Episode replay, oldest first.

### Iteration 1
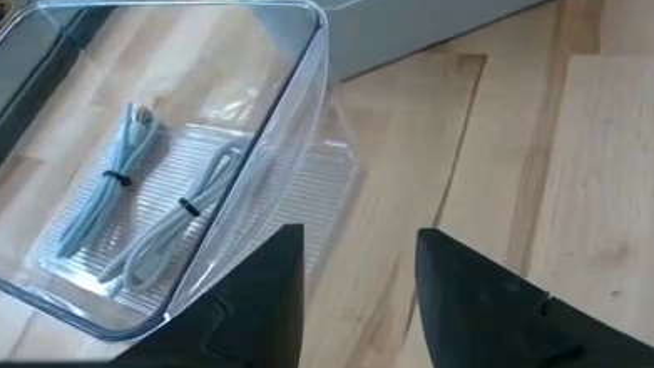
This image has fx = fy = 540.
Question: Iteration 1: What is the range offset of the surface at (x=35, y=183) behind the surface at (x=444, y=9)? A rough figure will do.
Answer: Approximately 10 cm.


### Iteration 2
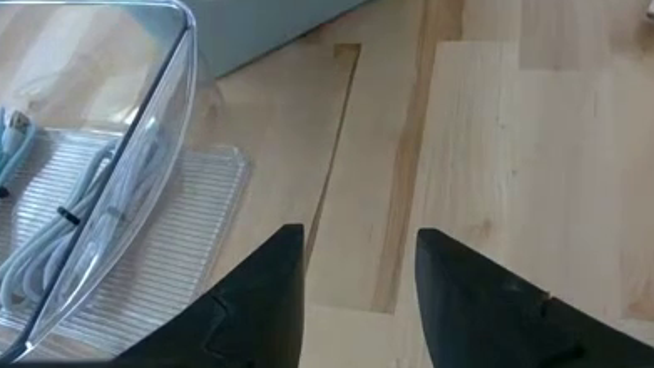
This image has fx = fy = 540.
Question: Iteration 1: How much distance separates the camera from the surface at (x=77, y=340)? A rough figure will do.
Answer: Approximately 31 cm.

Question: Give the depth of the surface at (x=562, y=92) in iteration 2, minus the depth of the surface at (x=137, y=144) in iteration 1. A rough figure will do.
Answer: -9 cm.

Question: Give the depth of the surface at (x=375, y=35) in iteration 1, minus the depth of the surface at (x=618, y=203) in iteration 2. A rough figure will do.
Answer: 7 cm.

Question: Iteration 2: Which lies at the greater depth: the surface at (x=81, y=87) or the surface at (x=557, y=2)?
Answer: The surface at (x=81, y=87).

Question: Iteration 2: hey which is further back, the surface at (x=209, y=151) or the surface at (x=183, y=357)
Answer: The surface at (x=209, y=151).

